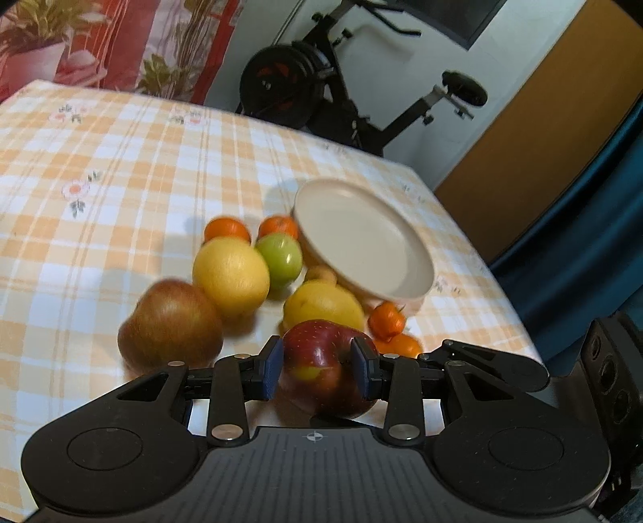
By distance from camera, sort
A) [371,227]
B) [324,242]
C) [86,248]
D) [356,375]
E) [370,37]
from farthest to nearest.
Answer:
[370,37], [371,227], [324,242], [86,248], [356,375]

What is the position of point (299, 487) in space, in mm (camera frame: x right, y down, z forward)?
(-3, 39, 44)

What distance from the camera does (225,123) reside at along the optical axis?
1.354 ft

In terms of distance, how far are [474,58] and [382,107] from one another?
545mm

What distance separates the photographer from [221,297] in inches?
7.30

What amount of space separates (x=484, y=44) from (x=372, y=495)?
5.259 feet

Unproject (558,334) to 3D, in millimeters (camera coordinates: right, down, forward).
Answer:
(574, 142, 523)

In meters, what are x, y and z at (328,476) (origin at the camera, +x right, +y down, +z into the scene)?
(0.003, 0.038, 0.047)

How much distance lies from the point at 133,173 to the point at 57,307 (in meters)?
0.168

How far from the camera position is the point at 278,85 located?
120.1 cm

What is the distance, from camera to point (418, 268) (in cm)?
37.0

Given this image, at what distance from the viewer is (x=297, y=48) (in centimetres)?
107.6

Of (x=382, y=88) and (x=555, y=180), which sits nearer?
(x=555, y=180)

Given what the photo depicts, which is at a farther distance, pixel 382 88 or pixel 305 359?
pixel 382 88

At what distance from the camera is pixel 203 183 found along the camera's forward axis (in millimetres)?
301

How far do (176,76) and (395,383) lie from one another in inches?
38.42

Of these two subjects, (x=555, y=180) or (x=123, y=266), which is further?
(x=555, y=180)

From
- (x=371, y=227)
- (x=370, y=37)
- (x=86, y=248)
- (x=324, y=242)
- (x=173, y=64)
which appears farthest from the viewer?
(x=370, y=37)

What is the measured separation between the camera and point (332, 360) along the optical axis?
0.474 ft

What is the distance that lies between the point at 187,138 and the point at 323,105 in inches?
42.10

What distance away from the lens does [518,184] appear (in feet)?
2.414

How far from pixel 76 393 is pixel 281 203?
28.5cm

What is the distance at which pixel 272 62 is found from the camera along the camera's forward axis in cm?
115.5
